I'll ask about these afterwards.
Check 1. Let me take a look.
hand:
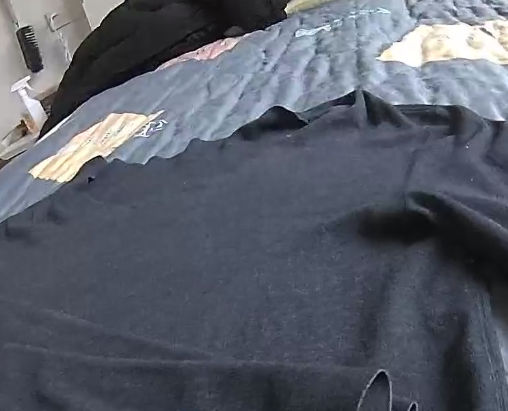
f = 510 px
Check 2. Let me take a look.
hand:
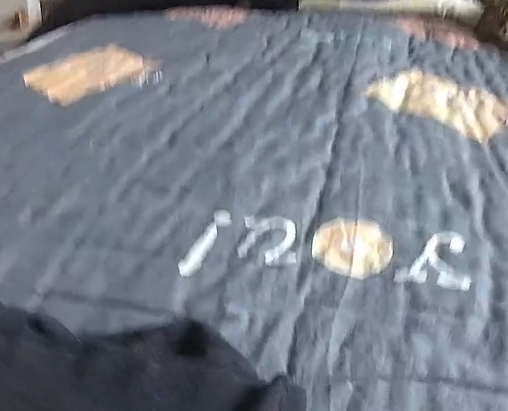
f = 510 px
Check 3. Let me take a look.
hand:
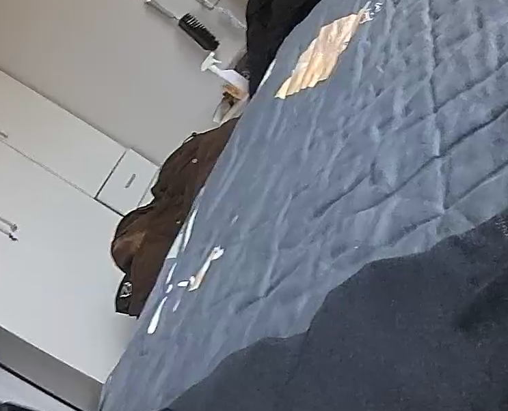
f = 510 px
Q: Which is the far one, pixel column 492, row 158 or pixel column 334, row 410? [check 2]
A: pixel column 492, row 158
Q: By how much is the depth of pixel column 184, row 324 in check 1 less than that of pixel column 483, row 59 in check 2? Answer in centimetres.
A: 64.7 centimeters
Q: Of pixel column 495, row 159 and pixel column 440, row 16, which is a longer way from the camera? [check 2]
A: pixel column 440, row 16
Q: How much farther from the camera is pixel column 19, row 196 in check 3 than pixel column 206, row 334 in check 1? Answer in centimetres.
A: 183.8 centimeters
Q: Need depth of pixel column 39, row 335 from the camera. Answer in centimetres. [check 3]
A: about 182.5 centimeters
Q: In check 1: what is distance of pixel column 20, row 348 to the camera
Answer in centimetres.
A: about 29.2 centimeters
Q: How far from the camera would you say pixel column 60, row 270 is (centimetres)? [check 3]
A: about 201.1 centimeters
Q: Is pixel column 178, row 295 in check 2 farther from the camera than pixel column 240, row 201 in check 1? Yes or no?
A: no
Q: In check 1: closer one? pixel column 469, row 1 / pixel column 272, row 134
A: pixel column 272, row 134
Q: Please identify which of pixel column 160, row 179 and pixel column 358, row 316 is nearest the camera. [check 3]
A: pixel column 358, row 316
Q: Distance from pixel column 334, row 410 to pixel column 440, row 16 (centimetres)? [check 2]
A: about 121.9 centimeters
